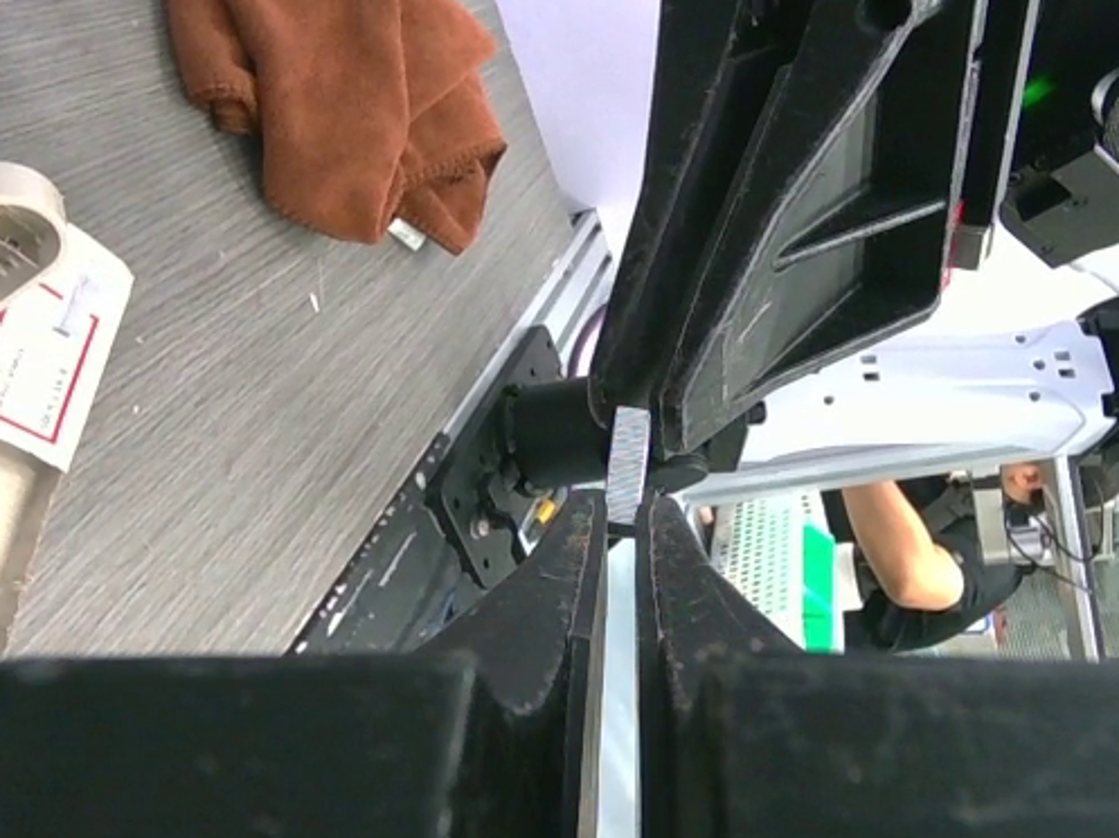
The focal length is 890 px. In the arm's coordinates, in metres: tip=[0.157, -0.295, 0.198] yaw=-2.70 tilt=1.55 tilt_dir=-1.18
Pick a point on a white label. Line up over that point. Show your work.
White label: at (34, 348)
Spot straight below the gripper: left of the picture
Gap right in the picture ≈ -0.008 m (measured parallel to the ground, though from here the point appears right of the landing spot)
Gap up in the picture ≈ 0.080 m
Picture right, in the arm's axes = (cos(yaw), sin(yaw)) = (cos(-2.70), sin(-2.70)) = (-0.904, -0.427)
Picture up, in the arm's axes = (-sin(yaw), cos(yaw)) = (0.427, -0.904)
Move = gap right · picture right + gap up · picture up = -0.008 · (-0.904, -0.427) + 0.080 · (0.427, -0.904) = (0.041, -0.069) m
New position = tip + move = (0.157, -0.295) + (0.041, -0.069) = (0.198, -0.364) m
Length of the move = √(0.041² + (-0.069)²) = 0.080 m
Lined up before the move (within 0.02 m)? 0.080 ≥ 0.02, so no
